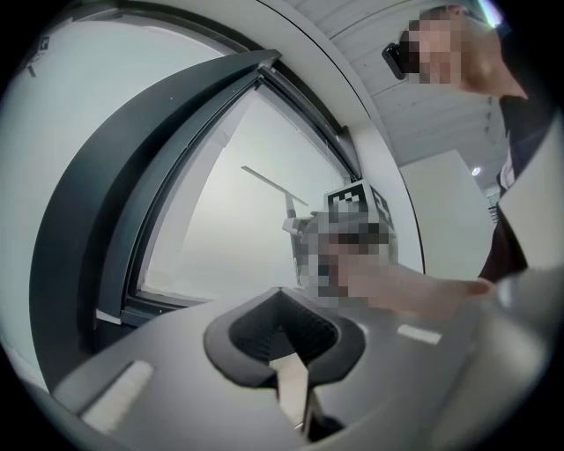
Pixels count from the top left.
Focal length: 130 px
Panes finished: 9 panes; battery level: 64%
Input: So is the spot at pixel x=201, y=195 further from the camera than 10 cm, would you say? Write 1 for yes and 0 for no.
Output: 1
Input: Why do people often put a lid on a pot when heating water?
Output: A lid keeps the heat in, so the water boils faster.
Input: Distance from camera to the squeegee blade near x=269, y=182: does it exceed 69 cm? Write 1 for yes and 0 for no.
Output: 0
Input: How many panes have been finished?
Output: 9 panes have been finished.
Input: Distance of the spot at pixel x=315, y=233 from the lens (centimetres)? Round it.
Output: 18 cm.
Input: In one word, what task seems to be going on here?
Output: Cleaning
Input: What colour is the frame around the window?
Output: Dark grey
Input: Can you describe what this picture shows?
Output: A fisheye view from a gripper shows a person beside a pale, dark-framed window, with a thin bar-shaped tool held up to the glass.
